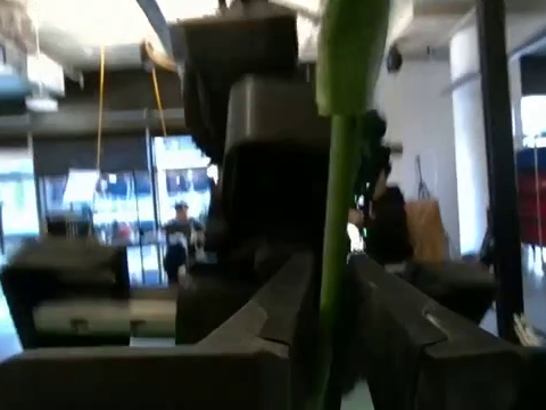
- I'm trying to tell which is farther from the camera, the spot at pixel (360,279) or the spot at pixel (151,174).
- The spot at pixel (151,174)
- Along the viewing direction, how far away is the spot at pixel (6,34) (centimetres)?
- 338 centimeters
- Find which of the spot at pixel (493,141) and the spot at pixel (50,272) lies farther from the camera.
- The spot at pixel (493,141)
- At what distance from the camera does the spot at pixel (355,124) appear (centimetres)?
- 8 centimeters
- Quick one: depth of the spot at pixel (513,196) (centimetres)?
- 60 centimeters
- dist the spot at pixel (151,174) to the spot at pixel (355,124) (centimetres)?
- 461 centimeters
